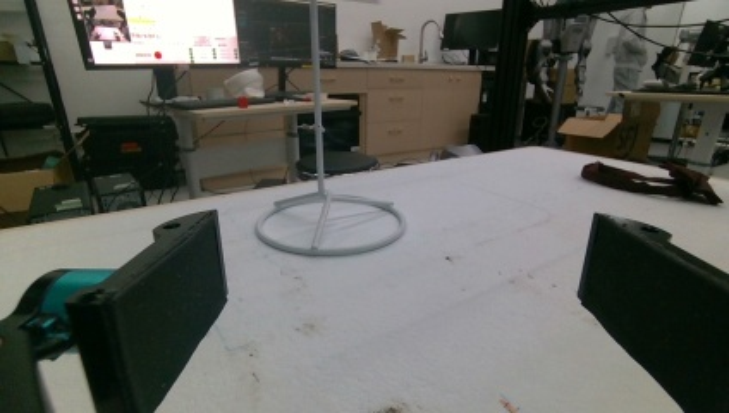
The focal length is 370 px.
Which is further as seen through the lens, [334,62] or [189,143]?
[334,62]

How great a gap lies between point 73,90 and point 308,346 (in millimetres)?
3067

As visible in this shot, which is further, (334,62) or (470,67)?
(470,67)

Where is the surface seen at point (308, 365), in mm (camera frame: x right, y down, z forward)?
(-28, 78, 183)

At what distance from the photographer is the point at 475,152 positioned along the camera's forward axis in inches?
94.32

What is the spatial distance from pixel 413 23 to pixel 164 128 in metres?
2.299

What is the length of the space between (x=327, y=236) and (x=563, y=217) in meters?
0.237

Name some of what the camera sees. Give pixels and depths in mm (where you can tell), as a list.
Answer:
- stand [330,226]: 348 mm
- bow tie [649,181]

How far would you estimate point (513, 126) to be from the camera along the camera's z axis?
4.902 ft

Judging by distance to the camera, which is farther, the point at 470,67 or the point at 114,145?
the point at 470,67

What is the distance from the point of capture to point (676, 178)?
455 millimetres

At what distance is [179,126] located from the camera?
170.9cm

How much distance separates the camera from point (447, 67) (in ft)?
10.515

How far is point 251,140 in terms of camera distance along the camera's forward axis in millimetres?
2140

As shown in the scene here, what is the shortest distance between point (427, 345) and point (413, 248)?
115mm

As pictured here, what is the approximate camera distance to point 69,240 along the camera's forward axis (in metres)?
0.315

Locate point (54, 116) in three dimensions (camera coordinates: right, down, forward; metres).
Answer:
(-1.910, -0.554, 2.275)

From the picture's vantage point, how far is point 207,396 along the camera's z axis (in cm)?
16.5
